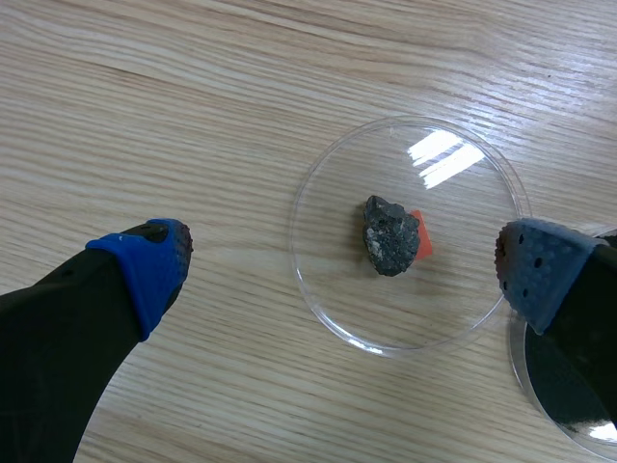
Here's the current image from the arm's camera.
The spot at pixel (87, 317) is 3.6 inches above the work surface.
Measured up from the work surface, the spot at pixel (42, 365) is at 4.0 inches.
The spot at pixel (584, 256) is 3.2 inches above the work surface.
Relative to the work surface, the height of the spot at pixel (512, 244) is 2.2 inches.
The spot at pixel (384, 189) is 0.0 inches above the work surface.
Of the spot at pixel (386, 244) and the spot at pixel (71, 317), the spot at pixel (386, 244) is lower.
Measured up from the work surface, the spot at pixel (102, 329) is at 3.4 inches.
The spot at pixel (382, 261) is 0.7 inches above the work surface.
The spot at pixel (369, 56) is 0.0 inches above the work surface.
